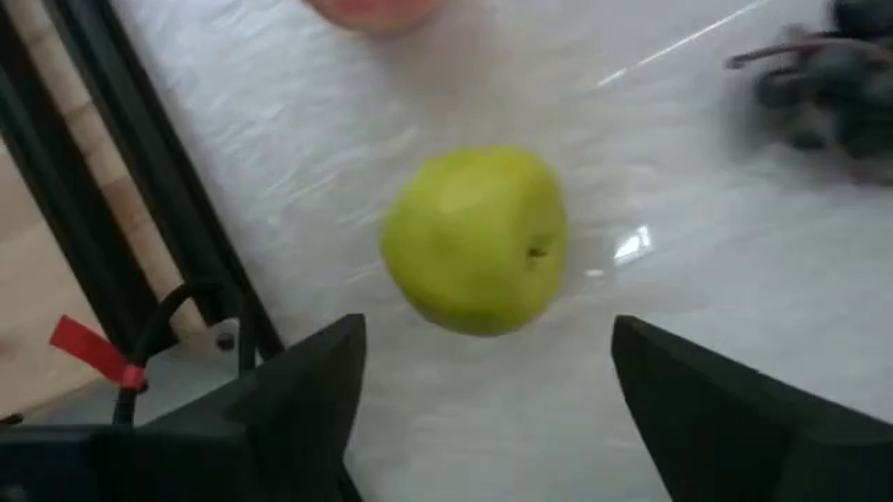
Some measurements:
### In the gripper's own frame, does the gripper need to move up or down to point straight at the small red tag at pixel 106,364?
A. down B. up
A.

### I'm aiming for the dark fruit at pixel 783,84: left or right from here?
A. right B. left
A.

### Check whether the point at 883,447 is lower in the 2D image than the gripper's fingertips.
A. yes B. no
A.

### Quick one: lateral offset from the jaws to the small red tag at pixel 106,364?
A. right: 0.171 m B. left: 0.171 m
B.

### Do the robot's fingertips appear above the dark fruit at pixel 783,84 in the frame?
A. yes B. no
B.

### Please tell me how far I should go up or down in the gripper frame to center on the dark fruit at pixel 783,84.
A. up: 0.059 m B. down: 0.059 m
A.

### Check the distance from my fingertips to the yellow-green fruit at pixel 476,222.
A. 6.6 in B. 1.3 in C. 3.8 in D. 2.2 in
D.

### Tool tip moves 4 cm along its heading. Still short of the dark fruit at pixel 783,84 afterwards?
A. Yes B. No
A.

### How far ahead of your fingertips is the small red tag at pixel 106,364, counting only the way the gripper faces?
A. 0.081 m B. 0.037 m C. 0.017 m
A.

